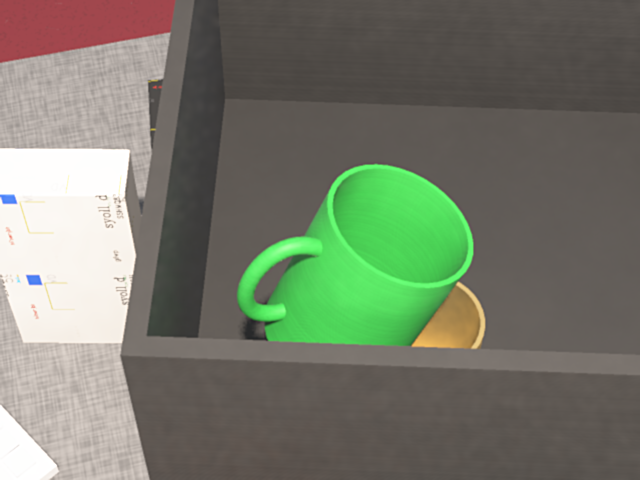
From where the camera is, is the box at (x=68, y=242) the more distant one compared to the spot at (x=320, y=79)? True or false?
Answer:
False
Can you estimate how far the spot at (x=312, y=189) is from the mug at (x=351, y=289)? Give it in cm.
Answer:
32.6 cm
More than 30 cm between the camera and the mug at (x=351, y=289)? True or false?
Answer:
True
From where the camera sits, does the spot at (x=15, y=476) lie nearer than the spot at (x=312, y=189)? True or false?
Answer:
True
